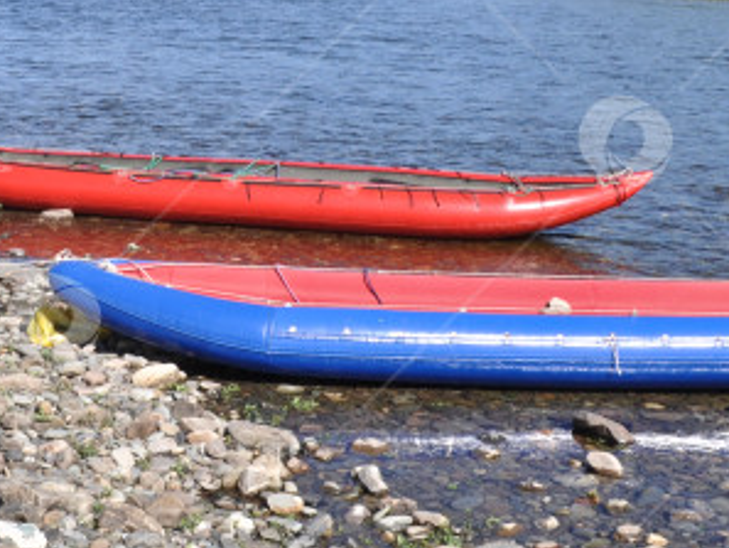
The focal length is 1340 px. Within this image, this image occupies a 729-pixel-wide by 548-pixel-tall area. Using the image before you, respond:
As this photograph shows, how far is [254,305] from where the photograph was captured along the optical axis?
13.5 meters

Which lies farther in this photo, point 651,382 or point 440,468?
point 651,382

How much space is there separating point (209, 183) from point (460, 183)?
422cm

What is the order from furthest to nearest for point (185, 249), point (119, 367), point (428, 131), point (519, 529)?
1. point (428, 131)
2. point (185, 249)
3. point (119, 367)
4. point (519, 529)

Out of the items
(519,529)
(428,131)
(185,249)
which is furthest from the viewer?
(428,131)

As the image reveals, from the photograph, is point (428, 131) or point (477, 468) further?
point (428, 131)

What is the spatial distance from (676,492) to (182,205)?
10.9 meters

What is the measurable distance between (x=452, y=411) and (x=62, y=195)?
989 centimetres

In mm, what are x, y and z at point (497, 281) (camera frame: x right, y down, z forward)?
(1473, 67, 15625)

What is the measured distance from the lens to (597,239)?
23.1 meters

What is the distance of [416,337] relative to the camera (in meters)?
13.8

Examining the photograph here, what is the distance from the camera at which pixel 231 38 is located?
5739 centimetres

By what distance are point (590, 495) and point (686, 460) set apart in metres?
1.54

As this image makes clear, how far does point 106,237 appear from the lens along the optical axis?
2056 centimetres

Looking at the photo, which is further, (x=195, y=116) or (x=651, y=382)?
(x=195, y=116)

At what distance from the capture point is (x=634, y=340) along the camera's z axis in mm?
14274

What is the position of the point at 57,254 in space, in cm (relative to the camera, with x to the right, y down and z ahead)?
(-440, -27, 1898)

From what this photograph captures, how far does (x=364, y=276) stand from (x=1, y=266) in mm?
4414

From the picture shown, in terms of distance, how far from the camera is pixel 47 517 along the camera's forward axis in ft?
30.0

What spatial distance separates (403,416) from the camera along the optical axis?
13.3 meters

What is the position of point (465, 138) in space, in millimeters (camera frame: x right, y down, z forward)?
(2356, -3236, 32437)

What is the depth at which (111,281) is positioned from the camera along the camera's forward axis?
1378cm

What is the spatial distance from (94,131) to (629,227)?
12.8m
